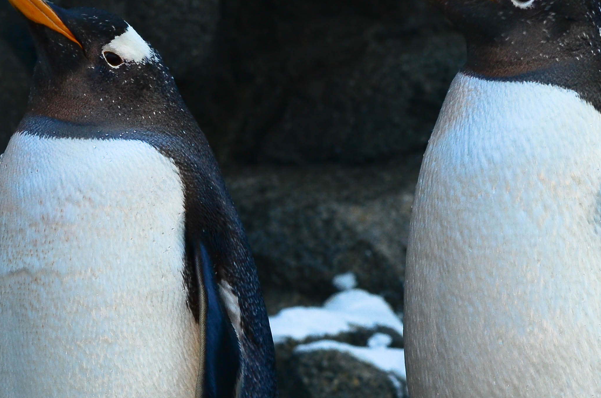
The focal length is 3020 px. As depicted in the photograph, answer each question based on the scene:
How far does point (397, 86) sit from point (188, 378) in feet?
16.4

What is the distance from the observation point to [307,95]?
10038 mm

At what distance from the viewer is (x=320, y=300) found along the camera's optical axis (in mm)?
8617

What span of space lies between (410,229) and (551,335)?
928 millimetres

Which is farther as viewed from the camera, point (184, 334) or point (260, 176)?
point (260, 176)

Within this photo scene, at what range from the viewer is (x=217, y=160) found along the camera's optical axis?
29.6 feet

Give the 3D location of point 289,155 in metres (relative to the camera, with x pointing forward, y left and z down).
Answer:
(9.97, 0.04, -0.14)

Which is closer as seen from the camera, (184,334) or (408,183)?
(184,334)

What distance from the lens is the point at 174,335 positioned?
15.6 feet

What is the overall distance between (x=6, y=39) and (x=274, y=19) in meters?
1.60

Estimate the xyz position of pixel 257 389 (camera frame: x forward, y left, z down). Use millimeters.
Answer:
(4911, 70, 310)

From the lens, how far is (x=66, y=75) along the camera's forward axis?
5042 mm

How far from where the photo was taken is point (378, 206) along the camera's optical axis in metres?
8.66

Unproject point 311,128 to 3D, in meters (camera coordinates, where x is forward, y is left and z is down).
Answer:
(9.94, -0.04, -0.23)

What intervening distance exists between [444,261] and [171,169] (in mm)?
479

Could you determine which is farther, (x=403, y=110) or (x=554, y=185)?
(x=403, y=110)

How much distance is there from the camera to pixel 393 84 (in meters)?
9.71

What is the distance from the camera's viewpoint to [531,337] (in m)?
4.55

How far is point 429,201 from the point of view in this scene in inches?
191

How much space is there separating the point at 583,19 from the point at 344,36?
17.4 ft

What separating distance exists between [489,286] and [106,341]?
60 cm
